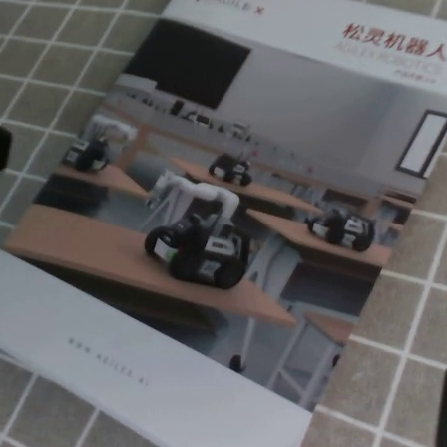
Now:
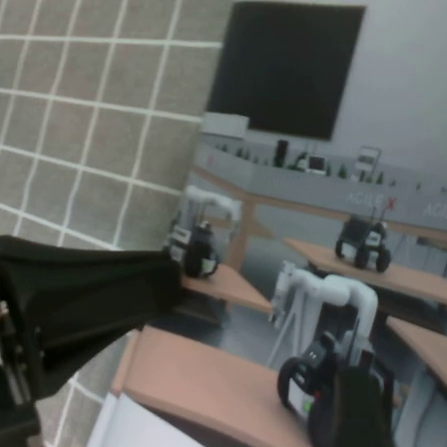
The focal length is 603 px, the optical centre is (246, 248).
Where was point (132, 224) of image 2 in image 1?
[41, 139]
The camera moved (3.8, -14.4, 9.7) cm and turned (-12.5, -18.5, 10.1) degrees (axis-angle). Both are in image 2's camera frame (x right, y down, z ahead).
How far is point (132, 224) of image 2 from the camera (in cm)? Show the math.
In image 1: (41, 139)
Lens distortion: small
With the camera's turn undone = (41, 139) rotated by (12.5, 18.5, -10.1) degrees = (210, 28)
Disparity in y = 28 - 224 = -196 px
Pixels from centre = 28 - 248 = -220 px
Depth = (focal length · move down - pixels from centre · move ahead) / disparity = (603 · (-14.4) - (-220) · 9.7) / (-196) = (-8683.2 - (-2134)) / (-196) = -6549.2 / (-196) = 33.4 cm
